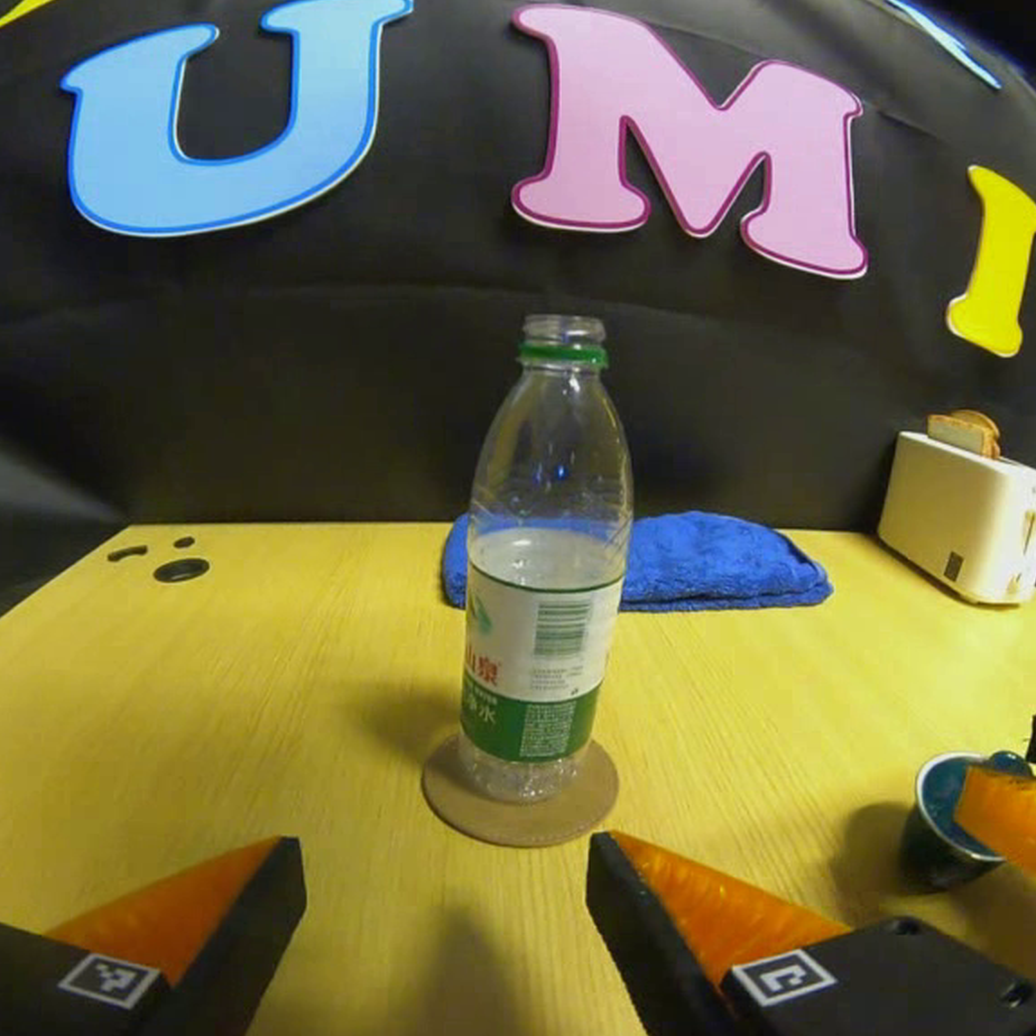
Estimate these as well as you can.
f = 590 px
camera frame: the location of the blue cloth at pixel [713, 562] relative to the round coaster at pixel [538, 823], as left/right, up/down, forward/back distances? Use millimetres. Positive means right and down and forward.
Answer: [162, -138, 187]
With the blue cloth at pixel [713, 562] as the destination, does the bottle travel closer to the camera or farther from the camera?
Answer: farther
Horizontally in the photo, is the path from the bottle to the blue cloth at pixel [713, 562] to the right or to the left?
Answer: right
